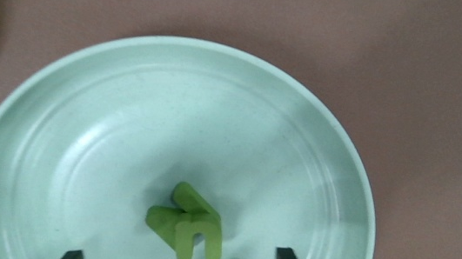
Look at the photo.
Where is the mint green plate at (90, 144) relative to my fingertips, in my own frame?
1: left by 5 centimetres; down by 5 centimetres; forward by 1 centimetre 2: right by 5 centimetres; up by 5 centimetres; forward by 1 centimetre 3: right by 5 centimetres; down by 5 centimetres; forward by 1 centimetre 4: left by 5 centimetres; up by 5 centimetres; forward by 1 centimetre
4
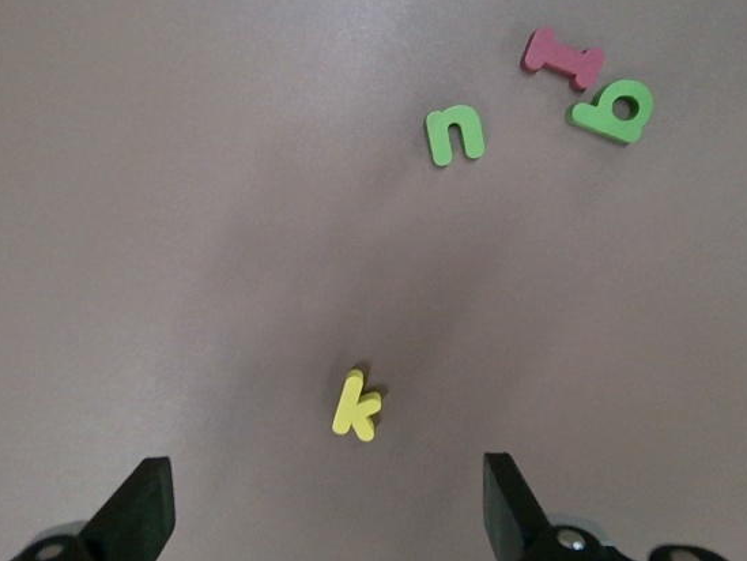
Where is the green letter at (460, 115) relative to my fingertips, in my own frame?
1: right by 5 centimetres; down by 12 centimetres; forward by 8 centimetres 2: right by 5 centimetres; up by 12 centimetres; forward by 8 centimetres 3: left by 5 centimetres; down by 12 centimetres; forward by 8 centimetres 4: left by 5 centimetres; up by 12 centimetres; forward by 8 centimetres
2
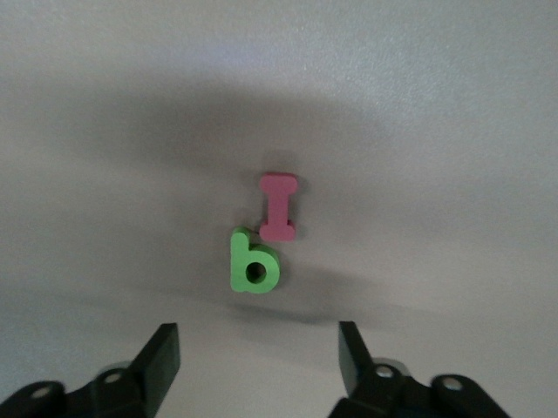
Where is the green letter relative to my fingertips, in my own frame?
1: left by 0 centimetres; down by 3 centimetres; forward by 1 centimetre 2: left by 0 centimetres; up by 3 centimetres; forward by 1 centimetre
2
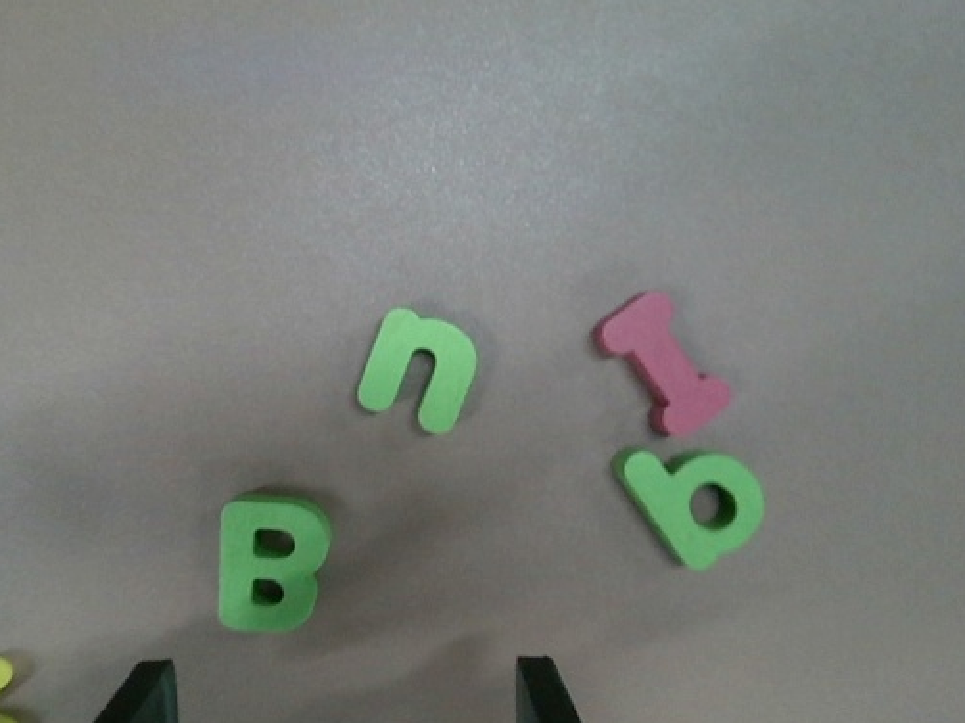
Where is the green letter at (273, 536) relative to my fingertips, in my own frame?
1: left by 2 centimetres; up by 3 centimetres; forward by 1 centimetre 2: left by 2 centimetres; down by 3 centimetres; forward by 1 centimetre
1
